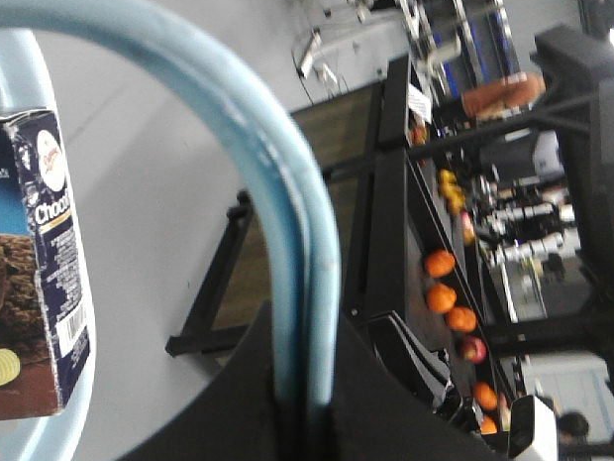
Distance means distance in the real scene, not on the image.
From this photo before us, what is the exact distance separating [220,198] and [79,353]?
1.717 meters

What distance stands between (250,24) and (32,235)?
2600 millimetres

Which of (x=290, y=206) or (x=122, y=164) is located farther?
(x=122, y=164)

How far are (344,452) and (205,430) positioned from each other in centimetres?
1.9

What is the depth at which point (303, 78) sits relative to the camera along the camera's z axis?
3077 millimetres

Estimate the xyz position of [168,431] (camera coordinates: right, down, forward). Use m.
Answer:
(-0.019, 0.027, 0.068)

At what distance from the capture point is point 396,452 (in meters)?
0.062

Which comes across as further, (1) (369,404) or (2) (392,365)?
(2) (392,365)

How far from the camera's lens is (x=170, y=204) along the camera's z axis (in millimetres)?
1630

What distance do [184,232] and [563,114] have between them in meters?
1.258

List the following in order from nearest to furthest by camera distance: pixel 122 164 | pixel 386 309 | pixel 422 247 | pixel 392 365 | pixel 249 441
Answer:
pixel 249 441 → pixel 392 365 → pixel 386 309 → pixel 122 164 → pixel 422 247

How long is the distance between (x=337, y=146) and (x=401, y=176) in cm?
53.2

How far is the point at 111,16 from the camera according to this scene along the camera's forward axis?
0.228 feet

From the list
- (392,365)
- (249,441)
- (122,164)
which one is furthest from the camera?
(122,164)

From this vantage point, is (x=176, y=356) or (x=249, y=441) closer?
(x=249, y=441)

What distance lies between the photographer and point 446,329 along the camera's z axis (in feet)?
6.062

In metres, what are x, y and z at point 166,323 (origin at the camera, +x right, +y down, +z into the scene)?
(-0.424, 0.281, 1.490)

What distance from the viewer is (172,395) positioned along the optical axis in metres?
1.447

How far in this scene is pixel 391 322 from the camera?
1.460ft

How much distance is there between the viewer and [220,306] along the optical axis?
5.166ft

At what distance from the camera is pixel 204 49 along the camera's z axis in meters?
0.072

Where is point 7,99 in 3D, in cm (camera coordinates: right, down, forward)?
(-11.8, -5.1, 19.0)

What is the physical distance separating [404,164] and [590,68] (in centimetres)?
63.2
